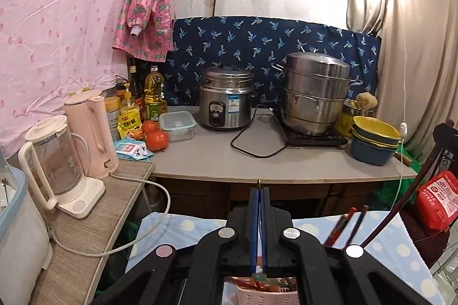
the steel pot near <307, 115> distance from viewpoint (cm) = 77
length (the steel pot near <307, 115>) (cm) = 24
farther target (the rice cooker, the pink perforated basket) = rice cooker
